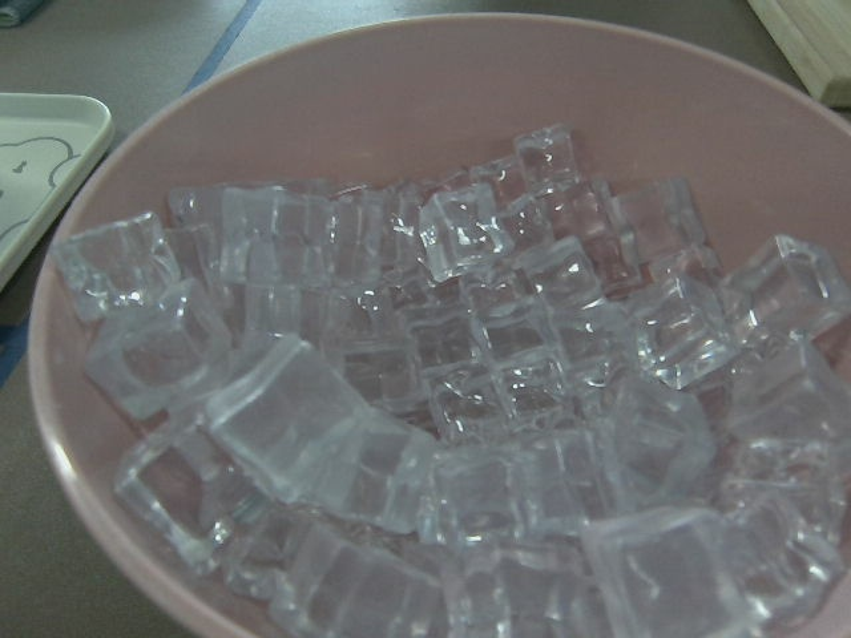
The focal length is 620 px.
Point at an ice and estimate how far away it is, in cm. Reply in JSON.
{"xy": [678, 584], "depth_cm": 10.9}
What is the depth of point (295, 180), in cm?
21.1
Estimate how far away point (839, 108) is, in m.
0.341
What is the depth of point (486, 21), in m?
0.205
